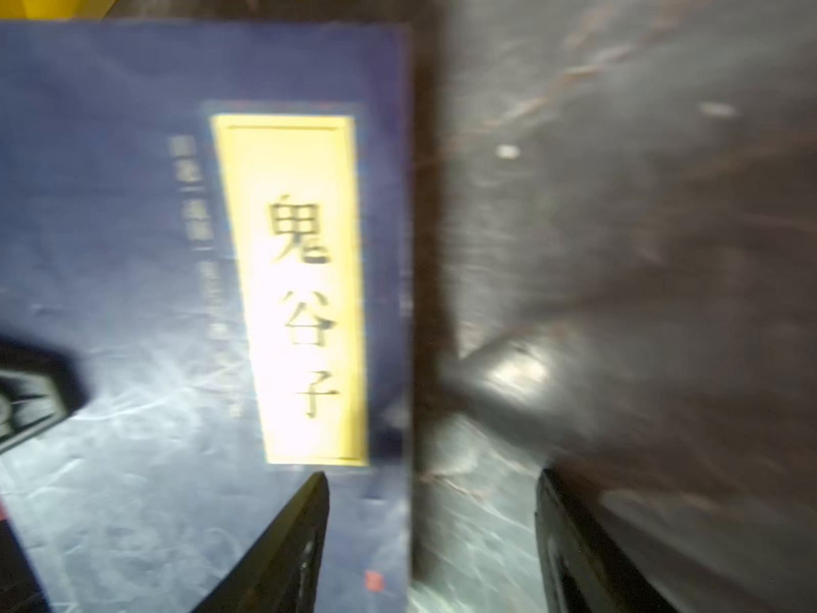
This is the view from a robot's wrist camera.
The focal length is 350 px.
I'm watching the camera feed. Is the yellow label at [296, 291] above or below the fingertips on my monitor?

above

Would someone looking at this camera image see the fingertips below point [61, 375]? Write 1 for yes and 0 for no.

1

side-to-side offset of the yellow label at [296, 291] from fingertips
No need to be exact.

left: 3 centimetres

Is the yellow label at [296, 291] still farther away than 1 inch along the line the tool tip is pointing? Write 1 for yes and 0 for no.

0

